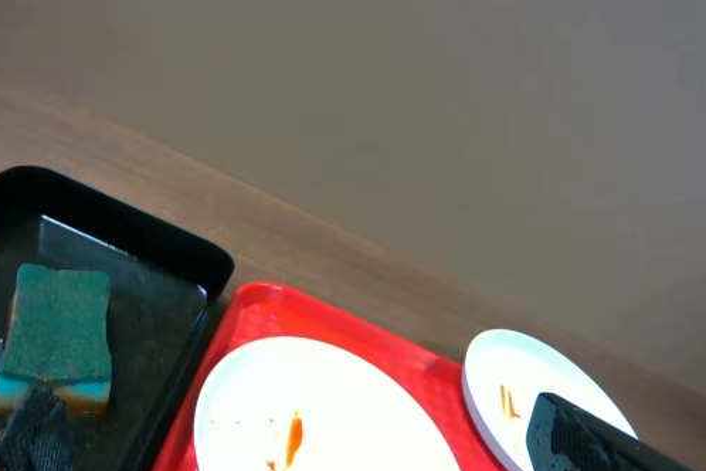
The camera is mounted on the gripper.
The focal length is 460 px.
I need to move sideways to line up with the red tray seen at (272,311), and the move is 0.9 inches left.
Projected onto the approach axis, the distance from the fingertips to the sponge seen at (54,356) comes to 5.0 inches.
The TCP must translate sideways to align with the sponge seen at (54,356), by 5.2 inches left.
